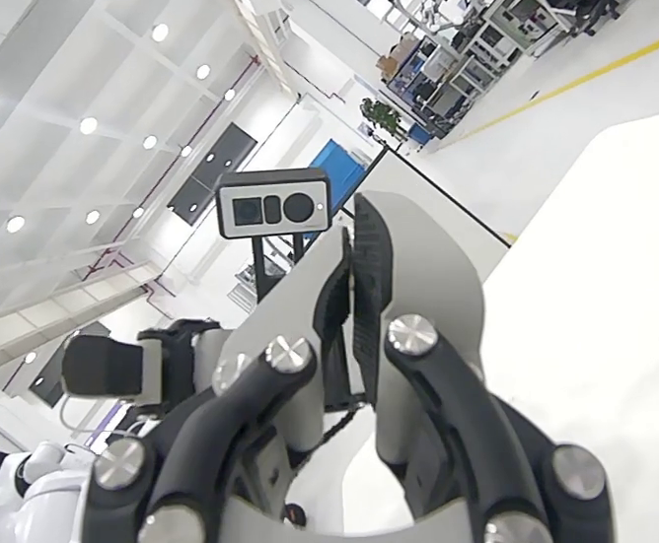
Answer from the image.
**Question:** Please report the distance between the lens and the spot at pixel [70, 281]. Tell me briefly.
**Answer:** About 20.0 ft.

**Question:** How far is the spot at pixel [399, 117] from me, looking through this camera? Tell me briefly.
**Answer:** Estimated at 19.3 ft.

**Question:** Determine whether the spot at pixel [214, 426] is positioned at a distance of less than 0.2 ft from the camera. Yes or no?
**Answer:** no

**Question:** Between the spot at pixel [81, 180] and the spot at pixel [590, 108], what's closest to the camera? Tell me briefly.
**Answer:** the spot at pixel [590, 108]

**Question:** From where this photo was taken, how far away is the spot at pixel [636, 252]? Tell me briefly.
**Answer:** It's roughly 1.3 ft from the lens.

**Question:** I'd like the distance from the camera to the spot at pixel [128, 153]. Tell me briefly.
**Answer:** The spot at pixel [128, 153] sits about 18.5 ft away.

